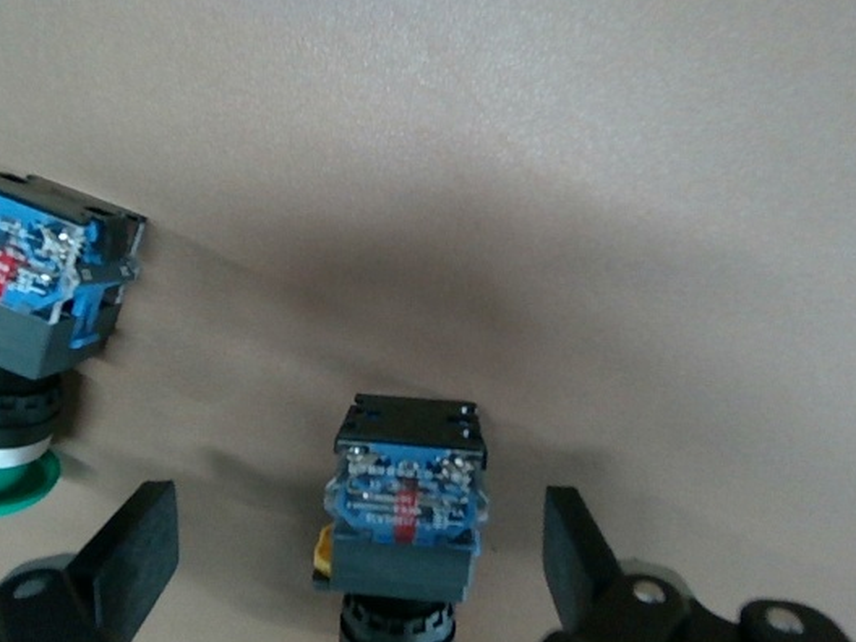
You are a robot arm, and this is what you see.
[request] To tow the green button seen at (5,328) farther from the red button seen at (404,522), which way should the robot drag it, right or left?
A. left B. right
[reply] A
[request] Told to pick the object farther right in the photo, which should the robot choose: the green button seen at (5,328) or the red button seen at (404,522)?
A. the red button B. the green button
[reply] A
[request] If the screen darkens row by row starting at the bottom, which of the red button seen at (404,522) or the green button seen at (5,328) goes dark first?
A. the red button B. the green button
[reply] A
